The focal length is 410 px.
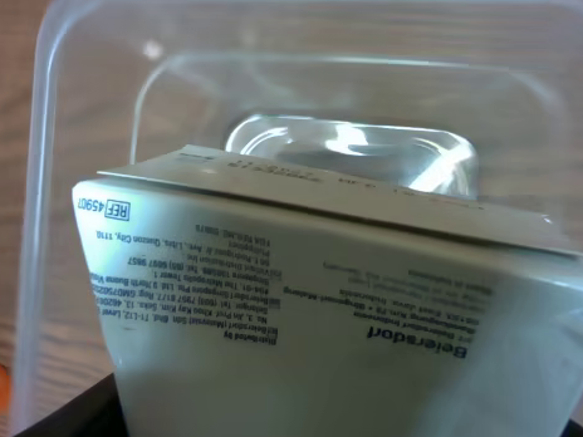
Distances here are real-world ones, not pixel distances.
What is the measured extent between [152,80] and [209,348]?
0.547ft

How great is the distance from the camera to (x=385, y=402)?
61 millimetres

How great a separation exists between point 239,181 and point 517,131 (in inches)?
5.72

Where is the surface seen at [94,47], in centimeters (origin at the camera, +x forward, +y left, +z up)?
(20.0, 9.6, 8.4)

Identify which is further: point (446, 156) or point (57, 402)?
point (57, 402)

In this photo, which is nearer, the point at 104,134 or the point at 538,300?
the point at 538,300

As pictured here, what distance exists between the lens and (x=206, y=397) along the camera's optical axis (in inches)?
2.59

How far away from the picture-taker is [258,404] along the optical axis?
0.214ft

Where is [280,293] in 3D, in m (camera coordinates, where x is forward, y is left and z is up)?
(0.058, 0.001, -0.011)

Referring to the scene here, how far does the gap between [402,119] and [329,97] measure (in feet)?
0.109

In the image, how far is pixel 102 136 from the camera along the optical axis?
20.2 centimetres

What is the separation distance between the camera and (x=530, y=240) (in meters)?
0.061

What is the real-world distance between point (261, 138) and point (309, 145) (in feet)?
0.073

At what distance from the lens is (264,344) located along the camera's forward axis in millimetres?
61

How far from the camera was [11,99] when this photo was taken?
211 millimetres

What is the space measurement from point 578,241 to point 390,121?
3.63 inches

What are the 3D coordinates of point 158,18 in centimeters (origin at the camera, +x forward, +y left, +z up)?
(19.3, 6.2, 9.5)

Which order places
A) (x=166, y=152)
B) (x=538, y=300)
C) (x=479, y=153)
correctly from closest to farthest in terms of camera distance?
(x=538, y=300), (x=479, y=153), (x=166, y=152)

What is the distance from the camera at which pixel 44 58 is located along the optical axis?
0.677ft

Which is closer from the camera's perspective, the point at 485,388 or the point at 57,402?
the point at 485,388

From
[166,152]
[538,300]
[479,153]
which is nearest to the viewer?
[538,300]

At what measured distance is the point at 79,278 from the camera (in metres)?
0.208
